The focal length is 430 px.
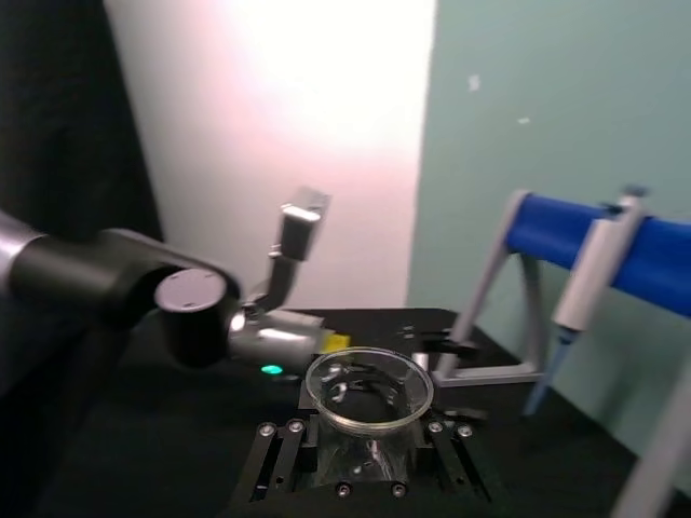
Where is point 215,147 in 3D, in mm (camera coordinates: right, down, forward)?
(-297, -261, 988)

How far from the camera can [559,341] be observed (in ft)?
1.303

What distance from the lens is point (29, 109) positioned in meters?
0.632

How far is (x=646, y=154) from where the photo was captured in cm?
46.7

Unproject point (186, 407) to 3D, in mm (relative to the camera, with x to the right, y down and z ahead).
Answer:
(-183, 173, 494)

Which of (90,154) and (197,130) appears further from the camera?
(197,130)

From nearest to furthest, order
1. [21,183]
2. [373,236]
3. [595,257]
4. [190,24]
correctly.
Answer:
1. [595,257]
2. [21,183]
3. [190,24]
4. [373,236]

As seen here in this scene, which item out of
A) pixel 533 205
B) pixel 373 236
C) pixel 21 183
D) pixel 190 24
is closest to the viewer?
pixel 533 205

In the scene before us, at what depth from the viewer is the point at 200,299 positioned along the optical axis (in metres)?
0.370

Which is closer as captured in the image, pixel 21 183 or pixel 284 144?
pixel 21 183

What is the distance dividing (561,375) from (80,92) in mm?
887

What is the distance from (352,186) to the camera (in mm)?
1059

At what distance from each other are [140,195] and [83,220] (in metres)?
0.147

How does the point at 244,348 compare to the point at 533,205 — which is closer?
the point at 244,348

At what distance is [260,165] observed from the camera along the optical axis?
1.015 m

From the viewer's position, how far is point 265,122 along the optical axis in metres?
0.984

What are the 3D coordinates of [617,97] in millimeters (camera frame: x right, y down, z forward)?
(327, -193, 502)

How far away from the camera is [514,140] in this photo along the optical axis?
2.285 feet

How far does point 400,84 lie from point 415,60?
62 mm

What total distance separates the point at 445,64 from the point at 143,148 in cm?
70.3

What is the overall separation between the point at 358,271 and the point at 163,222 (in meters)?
0.505

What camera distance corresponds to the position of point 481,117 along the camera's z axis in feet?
2.600

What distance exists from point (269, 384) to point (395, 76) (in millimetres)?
765
